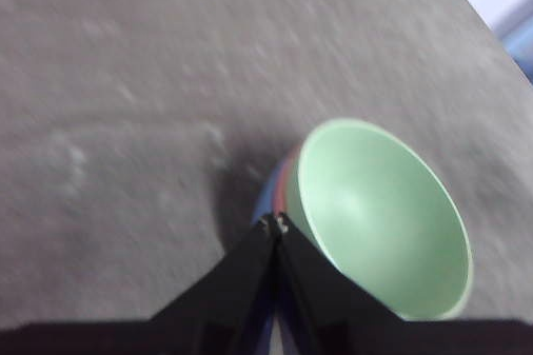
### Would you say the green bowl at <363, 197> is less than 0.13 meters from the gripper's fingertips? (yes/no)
No.

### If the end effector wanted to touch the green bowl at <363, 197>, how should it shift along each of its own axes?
Right: 0.077 meters / down: 0.125 meters / forward: 0.251 meters.

